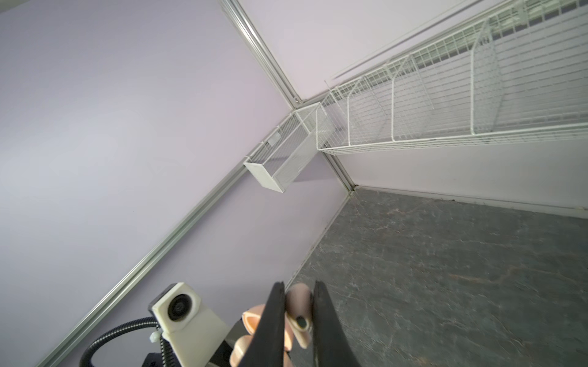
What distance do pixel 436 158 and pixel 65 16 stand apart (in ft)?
3.091

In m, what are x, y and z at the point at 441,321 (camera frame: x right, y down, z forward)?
(0.285, 0.261, 0.401)

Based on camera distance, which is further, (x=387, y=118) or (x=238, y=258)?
(x=238, y=258)

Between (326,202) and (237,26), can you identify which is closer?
(237,26)

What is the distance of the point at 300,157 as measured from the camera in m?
0.606

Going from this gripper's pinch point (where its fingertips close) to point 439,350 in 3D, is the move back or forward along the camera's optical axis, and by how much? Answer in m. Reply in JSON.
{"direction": "forward", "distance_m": 0.280}

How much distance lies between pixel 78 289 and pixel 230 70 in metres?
0.657

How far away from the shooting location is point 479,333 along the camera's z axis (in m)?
0.360

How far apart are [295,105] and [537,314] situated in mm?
732

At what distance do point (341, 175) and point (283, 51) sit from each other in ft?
1.597

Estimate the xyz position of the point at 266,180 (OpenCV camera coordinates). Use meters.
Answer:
(-0.086, 0.006, 0.606)

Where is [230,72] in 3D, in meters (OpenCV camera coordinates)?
(-0.207, -0.316, 0.655)

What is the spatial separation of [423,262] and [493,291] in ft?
0.420

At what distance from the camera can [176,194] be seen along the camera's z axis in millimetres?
575

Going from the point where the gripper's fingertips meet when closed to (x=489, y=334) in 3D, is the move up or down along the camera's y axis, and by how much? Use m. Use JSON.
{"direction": "down", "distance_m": 0.199}

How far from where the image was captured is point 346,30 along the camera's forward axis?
0.470 meters

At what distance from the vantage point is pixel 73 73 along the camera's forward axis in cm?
47.0

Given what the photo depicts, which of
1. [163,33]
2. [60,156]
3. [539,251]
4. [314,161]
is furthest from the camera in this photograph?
[314,161]

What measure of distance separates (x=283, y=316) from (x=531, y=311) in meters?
0.500

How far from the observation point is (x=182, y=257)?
0.580m

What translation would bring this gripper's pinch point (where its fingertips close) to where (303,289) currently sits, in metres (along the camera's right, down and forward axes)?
(0.003, -0.004, -0.002)

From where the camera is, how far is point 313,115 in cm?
66.8

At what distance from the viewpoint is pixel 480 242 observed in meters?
0.452

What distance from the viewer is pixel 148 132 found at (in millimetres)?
543

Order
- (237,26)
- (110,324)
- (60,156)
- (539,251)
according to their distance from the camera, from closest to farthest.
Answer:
1. (539,251)
2. (60,156)
3. (110,324)
4. (237,26)

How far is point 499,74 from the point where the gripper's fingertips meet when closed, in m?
0.457
